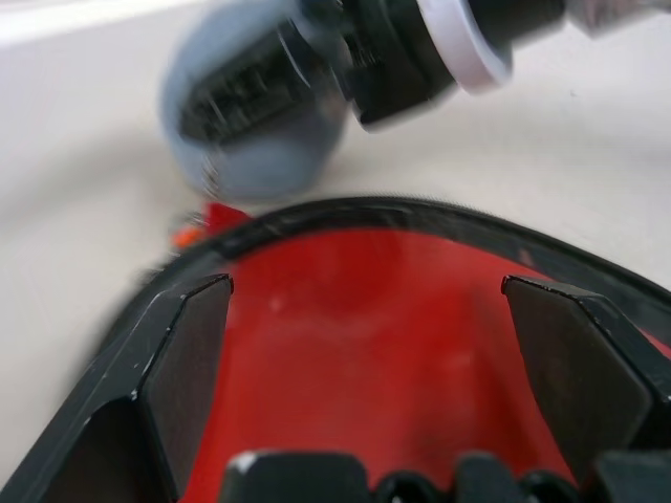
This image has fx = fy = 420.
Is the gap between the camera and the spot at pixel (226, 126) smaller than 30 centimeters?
Yep.
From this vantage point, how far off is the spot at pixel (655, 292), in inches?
It's roughly 5.3 inches from the lens.
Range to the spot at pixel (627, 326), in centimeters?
About 7.0 centimeters from the camera.
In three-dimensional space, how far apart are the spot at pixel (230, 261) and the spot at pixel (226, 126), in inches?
Approximately 1.9 inches.
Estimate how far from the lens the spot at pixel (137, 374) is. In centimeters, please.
6.1 centimeters, roughly.
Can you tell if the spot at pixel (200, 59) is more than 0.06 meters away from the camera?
Yep.
